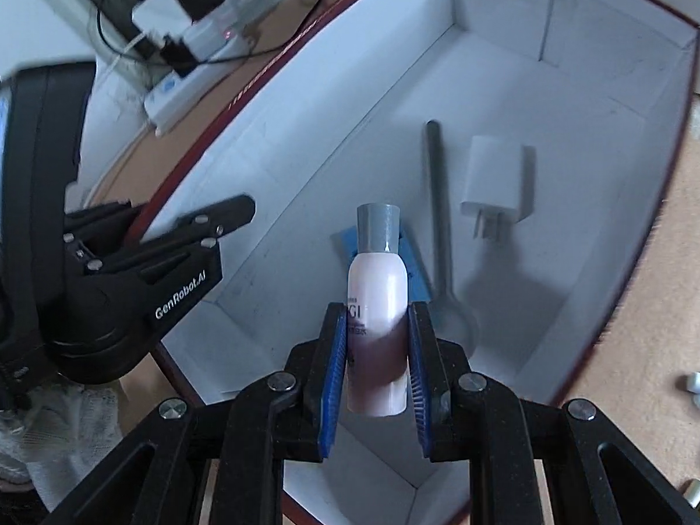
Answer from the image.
[request] What width must the gripper clear to close on the pale pink bottle (centimetres)?
[reply] About 1.9 centimeters
